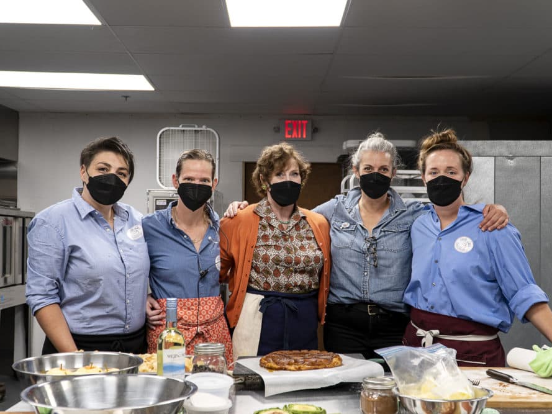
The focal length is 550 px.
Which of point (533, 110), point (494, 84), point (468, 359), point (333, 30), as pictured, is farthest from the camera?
point (533, 110)

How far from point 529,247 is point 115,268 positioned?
3518 mm

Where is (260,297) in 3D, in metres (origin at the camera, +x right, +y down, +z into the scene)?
(-0.07, 0.40, 2.44)

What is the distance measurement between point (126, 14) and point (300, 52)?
1360mm

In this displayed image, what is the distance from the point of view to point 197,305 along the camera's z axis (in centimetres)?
231

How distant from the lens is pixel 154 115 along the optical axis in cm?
661

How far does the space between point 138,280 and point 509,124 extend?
18.5 feet

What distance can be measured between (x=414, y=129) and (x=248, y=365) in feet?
17.4

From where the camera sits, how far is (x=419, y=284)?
91.0 inches

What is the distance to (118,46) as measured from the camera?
4.15 metres

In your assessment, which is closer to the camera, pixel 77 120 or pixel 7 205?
pixel 7 205

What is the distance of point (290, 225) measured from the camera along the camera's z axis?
2.58 meters

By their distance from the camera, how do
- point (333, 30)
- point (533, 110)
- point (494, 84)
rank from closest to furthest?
point (333, 30)
point (494, 84)
point (533, 110)

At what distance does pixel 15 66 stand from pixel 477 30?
364 cm

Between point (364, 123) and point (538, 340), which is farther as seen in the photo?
point (364, 123)

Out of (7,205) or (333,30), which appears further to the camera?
(7,205)

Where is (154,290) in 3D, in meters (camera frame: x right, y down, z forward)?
(-0.52, 0.36, 2.37)

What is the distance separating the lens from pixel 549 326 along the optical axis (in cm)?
203

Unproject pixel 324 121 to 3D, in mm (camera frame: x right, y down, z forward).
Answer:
(578, -1015, 6627)

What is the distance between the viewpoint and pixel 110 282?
6.92 ft

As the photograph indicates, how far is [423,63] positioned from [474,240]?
266 centimetres

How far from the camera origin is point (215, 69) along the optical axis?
4.73 meters

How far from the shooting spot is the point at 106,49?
13.8 feet
